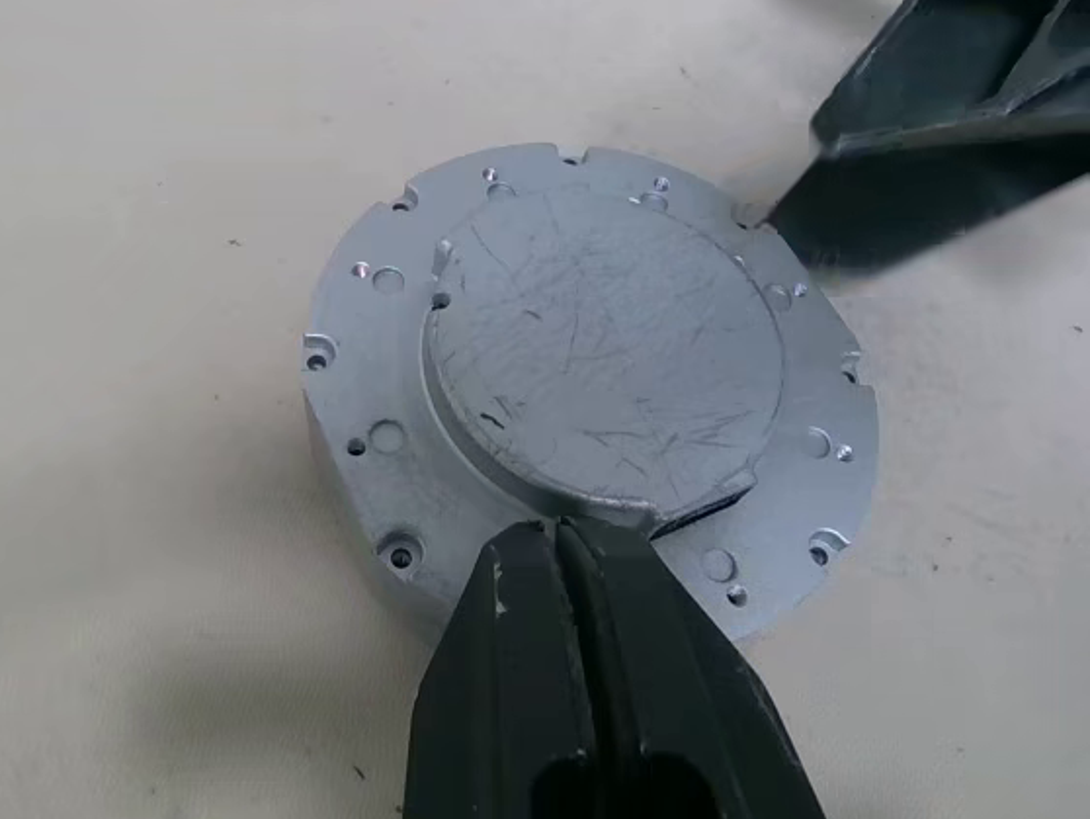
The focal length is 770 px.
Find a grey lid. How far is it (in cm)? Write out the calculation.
Pixel: (592, 358)
Endpoints: (303, 377), (874, 400)
Size in the image = sqrt((874 - 303)^2 + (400 - 377)^2) = 571 px
Actual size: about 9.1 cm
Depth = focal length * actual size / size in the image = 770 * 9.1 / 571 = 12.3 cm
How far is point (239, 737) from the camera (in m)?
0.115
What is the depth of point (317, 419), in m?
0.109
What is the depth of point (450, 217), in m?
0.126
